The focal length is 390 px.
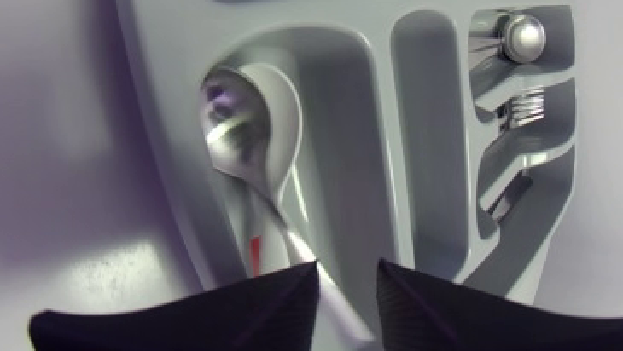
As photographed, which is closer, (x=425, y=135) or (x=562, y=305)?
(x=425, y=135)

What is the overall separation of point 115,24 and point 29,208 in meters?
0.058

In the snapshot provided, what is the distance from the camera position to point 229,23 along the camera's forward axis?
0.290ft

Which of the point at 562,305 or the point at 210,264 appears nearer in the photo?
the point at 210,264

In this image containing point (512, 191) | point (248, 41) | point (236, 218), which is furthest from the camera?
point (512, 191)

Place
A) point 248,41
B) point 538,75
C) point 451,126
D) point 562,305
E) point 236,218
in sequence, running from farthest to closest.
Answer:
1. point 562,305
2. point 538,75
3. point 451,126
4. point 236,218
5. point 248,41

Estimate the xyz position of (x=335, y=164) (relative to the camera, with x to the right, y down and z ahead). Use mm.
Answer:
(9, -4, 144)

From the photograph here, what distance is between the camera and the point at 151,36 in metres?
0.078

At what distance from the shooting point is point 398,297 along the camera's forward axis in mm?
77

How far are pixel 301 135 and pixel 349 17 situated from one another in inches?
1.75

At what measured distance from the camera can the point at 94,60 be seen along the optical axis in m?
0.097

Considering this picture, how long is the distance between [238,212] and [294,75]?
5.1 cm

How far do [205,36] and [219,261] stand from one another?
0.187ft

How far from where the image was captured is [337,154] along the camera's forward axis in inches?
5.58

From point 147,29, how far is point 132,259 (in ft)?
0.238

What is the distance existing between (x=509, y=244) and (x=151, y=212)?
267mm

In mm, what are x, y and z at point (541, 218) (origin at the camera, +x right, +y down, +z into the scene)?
(203, 40, 300)

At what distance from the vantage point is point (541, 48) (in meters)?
0.287

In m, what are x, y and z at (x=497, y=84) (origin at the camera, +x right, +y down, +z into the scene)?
(0.124, -0.062, 0.234)

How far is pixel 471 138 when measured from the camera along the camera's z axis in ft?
0.530

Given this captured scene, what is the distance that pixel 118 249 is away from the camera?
0.111 metres

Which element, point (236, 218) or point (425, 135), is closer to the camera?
point (236, 218)

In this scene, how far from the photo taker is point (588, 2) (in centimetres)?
43.9
